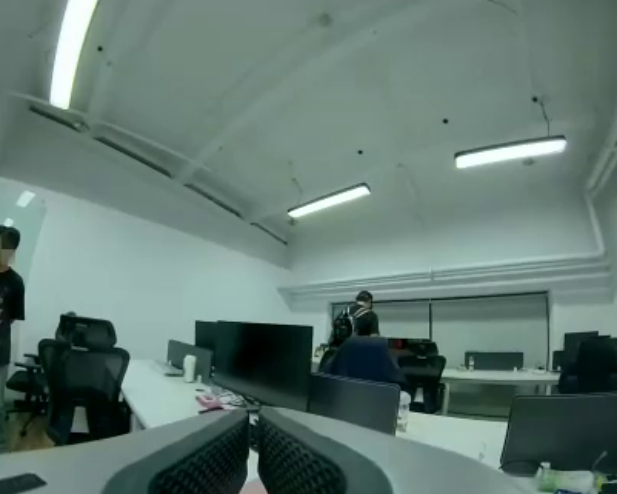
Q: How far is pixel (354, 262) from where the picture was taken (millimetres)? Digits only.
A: 4196
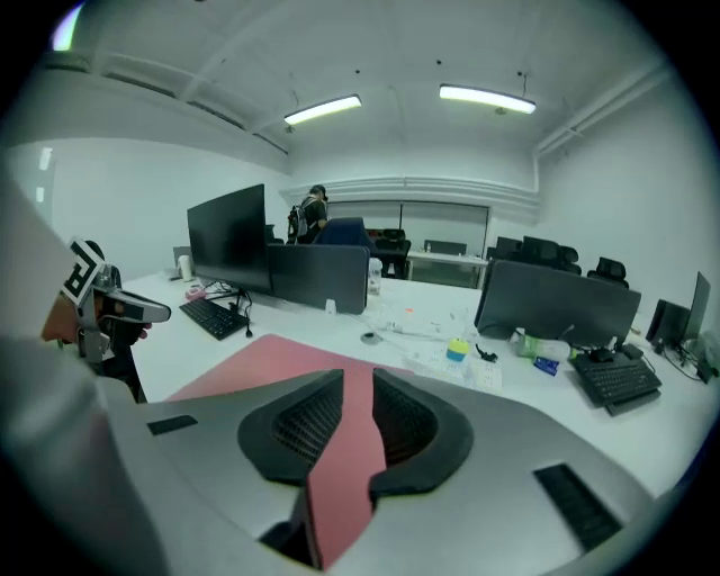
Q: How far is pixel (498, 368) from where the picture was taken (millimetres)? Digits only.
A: 294
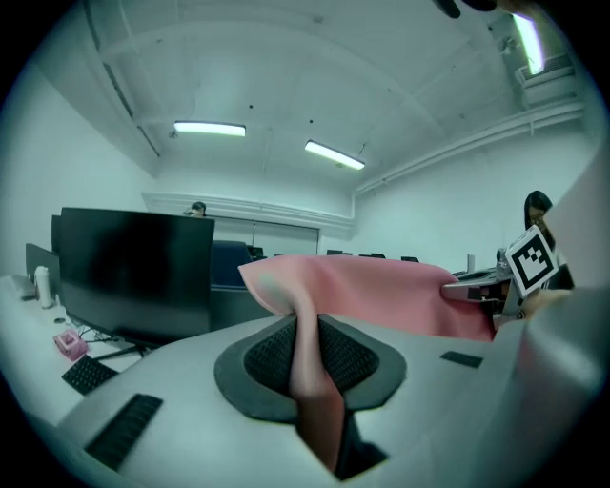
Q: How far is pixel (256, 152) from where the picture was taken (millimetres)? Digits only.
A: 2894
